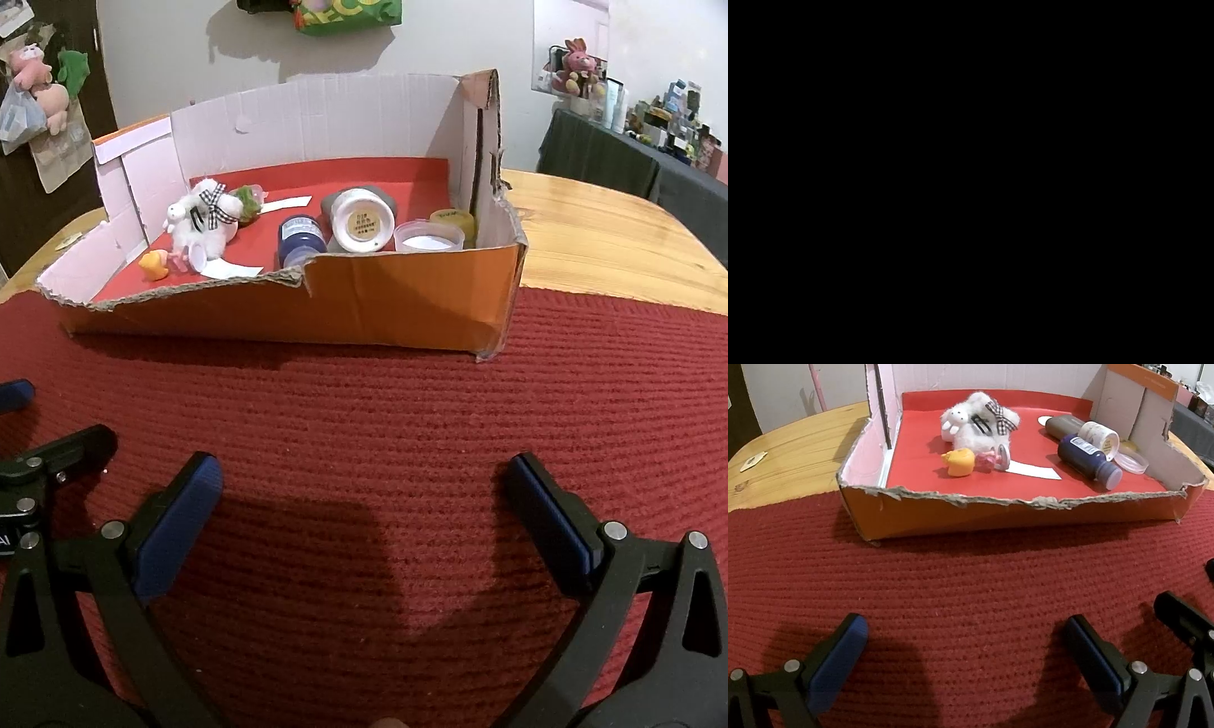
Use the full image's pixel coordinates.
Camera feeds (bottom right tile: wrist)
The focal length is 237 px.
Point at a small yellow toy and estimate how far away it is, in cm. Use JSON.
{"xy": [959, 462], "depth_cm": 15.5}
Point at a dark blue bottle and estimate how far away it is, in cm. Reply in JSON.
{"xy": [1088, 457], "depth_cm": 16.0}
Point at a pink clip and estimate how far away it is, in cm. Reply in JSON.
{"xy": [986, 460], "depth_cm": 16.3}
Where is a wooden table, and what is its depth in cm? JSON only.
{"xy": [792, 447], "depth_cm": 23.8}
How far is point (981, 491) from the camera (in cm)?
15.7
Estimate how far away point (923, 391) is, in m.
0.23
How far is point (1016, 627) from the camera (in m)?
0.11
